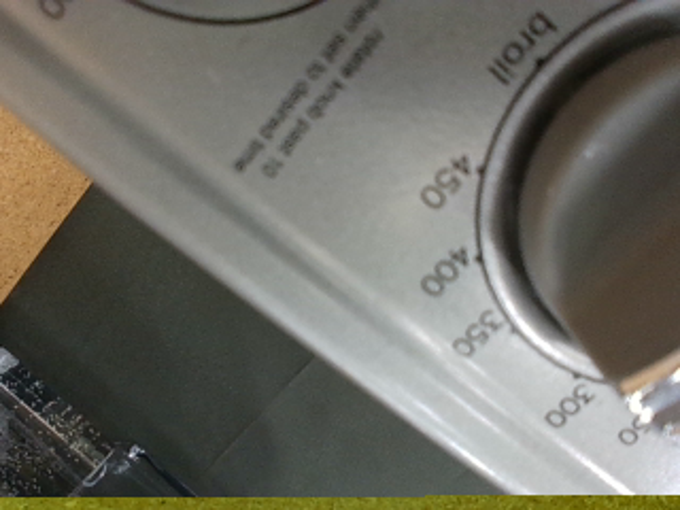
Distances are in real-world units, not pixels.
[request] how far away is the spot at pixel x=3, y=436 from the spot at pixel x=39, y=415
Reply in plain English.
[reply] The actual distance between the spot at pixel x=39, y=415 and the spot at pixel x=3, y=436 is close to 3.0 centimetres.
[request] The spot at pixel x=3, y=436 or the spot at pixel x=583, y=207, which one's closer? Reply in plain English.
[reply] The nearer to the camera, of the spot at pixel x=583, y=207 and the spot at pixel x=3, y=436, is the spot at pixel x=583, y=207.
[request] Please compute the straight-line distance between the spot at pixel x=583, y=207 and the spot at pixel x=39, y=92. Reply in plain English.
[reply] The estimated distance from the spot at pixel x=39, y=92 to the spot at pixel x=583, y=207 is 5.4 centimetres.
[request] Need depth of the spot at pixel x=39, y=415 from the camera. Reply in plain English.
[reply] The distance from the camera to the spot at pixel x=39, y=415 is 45.0 centimetres.
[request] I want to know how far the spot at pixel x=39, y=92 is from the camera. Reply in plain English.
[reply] The spot at pixel x=39, y=92 sits 6.6 centimetres from the camera.
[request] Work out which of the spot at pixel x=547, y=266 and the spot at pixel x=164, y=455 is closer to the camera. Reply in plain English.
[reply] Out of the spot at pixel x=547, y=266 and the spot at pixel x=164, y=455, closest to the camera is the spot at pixel x=547, y=266.
